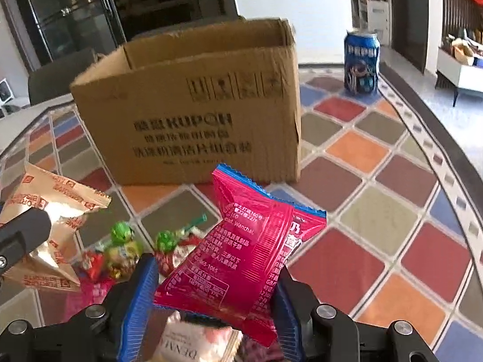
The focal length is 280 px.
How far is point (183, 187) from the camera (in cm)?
32.4
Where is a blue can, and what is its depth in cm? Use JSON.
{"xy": [362, 48], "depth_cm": 33.9}
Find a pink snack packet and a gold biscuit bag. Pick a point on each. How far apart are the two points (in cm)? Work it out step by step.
Pink snack packet: at (227, 281), depth ≈ 9.4 cm
Gold biscuit bag: at (199, 349), depth ≈ 15.7 cm
Offset across the image ≈ 7.4 cm
Depth offset = 15.7 - 9.4 = 6.3 cm
Straight-line distance = √(offset across the image² + depth offset²) = √(7.4² + 6.3²) = 9.7 cm
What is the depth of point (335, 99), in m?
0.40
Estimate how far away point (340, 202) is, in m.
0.26
